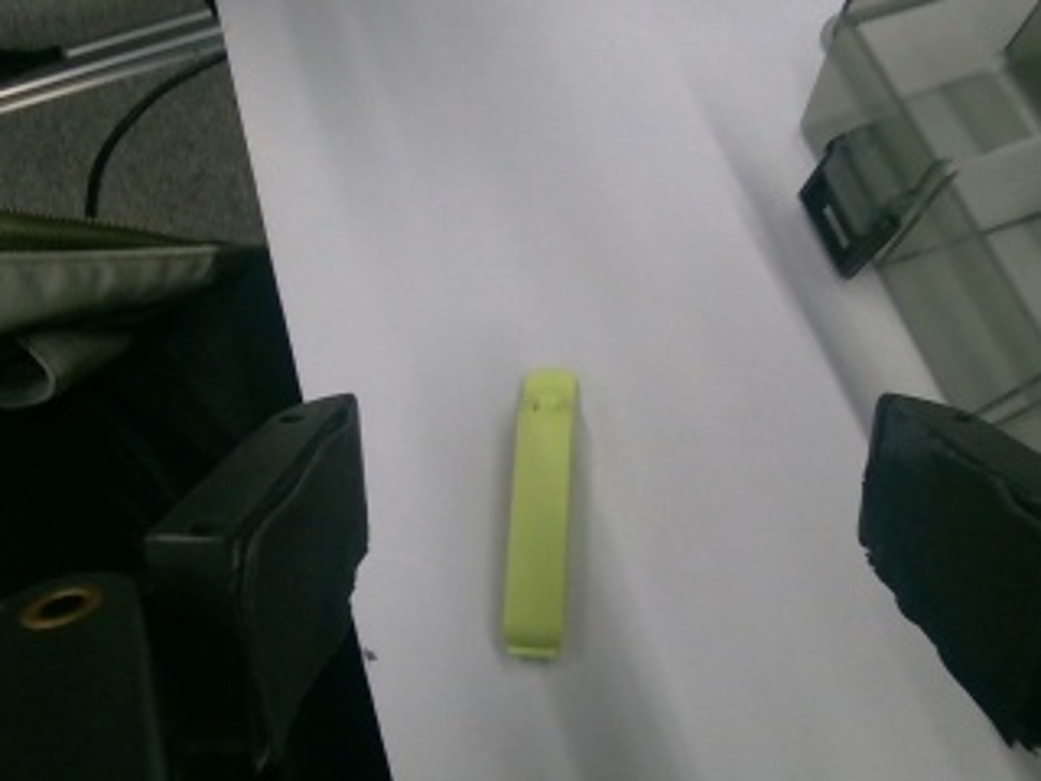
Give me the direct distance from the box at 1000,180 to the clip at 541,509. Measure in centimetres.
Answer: It's about 12.6 cm.
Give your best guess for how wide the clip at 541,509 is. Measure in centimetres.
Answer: It's about 1.4 cm across.
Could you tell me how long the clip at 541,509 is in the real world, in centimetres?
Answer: It's about 6.7 cm long.
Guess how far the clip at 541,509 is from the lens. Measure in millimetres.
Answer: The camera is 159 mm from the clip at 541,509.
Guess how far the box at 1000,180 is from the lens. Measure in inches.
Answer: Approximately 6.2 in.
